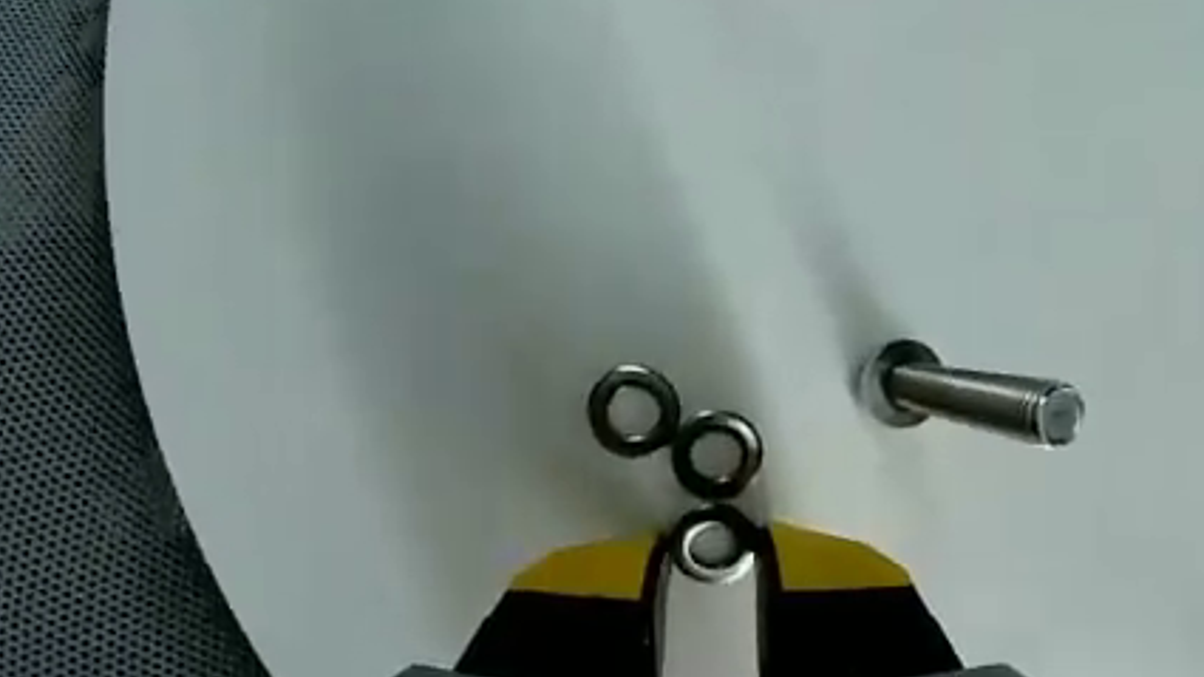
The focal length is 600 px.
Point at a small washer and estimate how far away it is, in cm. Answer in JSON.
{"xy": [633, 375], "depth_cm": 12.4}
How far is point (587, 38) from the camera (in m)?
0.131
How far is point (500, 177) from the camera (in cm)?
12.7
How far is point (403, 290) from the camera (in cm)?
12.4
